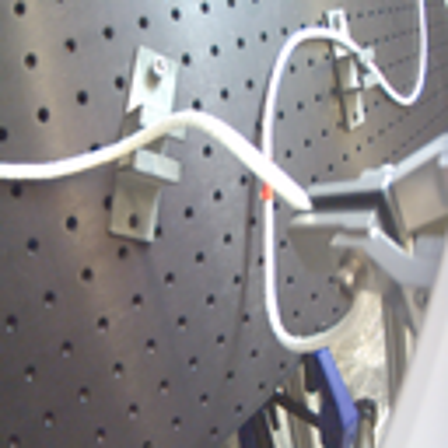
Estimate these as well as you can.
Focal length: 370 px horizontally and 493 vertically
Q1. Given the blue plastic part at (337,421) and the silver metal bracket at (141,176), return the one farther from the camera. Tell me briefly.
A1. Probably the blue plastic part.

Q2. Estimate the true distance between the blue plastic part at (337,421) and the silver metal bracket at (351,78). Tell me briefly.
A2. It comes to 0.244 m.

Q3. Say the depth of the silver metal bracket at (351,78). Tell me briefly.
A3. I'd estimate 0.339 m.

